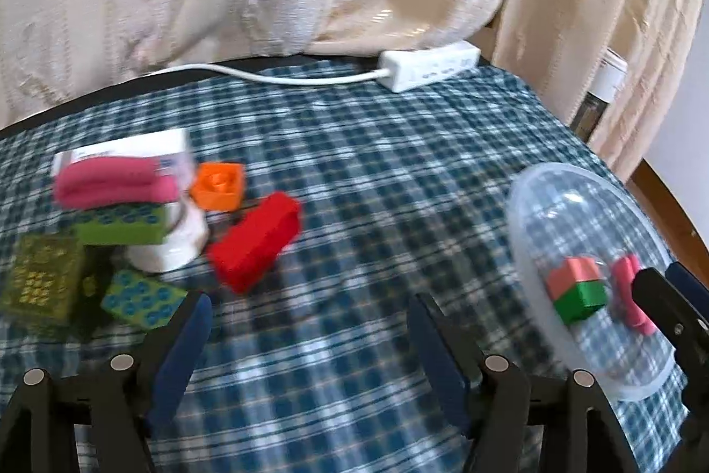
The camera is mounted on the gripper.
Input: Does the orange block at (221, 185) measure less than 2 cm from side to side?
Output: no
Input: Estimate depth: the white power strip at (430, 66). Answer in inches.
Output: 14.6 in
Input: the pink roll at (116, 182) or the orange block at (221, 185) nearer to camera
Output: the pink roll
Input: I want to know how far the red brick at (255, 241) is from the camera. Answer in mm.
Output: 187 mm
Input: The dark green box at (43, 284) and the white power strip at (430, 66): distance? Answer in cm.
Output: 44.7 cm
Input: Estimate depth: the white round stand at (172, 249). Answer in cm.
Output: 20.4 cm
